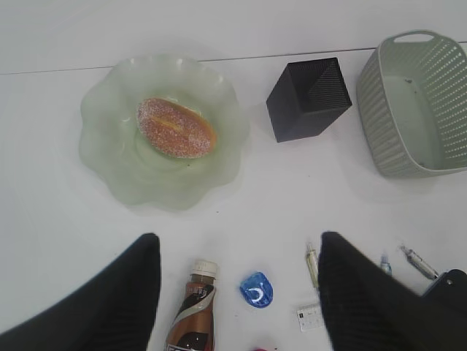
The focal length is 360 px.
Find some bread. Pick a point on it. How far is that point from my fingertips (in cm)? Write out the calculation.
Where the fingertips would meet: pixel (240, 258), depth ~ 12.0 cm
Bread: pixel (174, 129), depth ~ 46.1 cm
Forward = object depth - fingertip depth = 46.1 - 12.0 = 34.1 cm
Right of the fingertips ~ -7.9 cm
Down from the fingertips ~ -7.5 cm
Distance = sqrt(forward**2 + right**2 + down**2) = sqrt(34.1**2 + (-7.9)**2 + (-7.5)**2) = 35.8 cm
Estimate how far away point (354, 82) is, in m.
0.604
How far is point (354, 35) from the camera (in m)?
0.633
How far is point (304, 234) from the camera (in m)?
0.514
